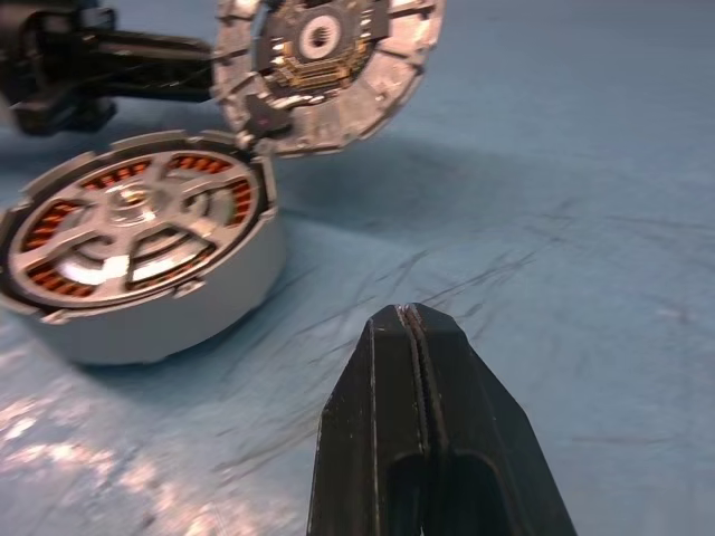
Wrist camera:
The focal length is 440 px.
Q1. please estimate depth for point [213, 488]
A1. about 12.4 centimeters

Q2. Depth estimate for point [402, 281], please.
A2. about 17.0 centimeters

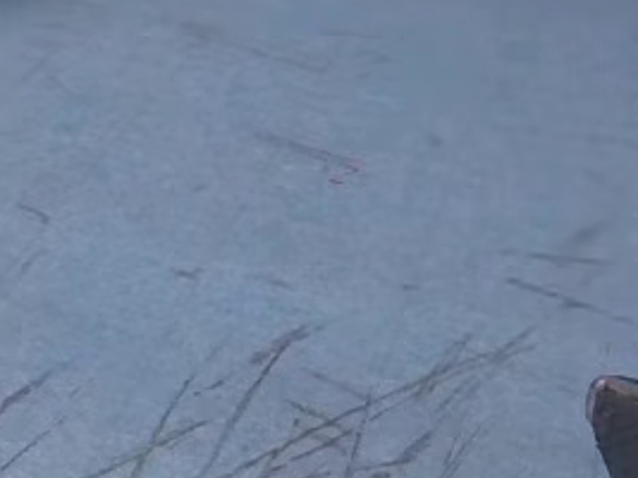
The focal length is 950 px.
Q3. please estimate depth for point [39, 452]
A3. about 15.3 centimeters

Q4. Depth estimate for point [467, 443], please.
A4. about 16.5 centimeters

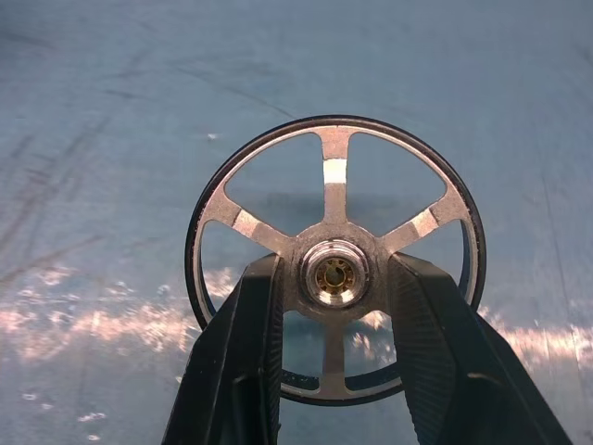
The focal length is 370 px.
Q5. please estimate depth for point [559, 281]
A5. about 17.6 centimeters

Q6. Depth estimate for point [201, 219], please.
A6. about 9.7 centimeters

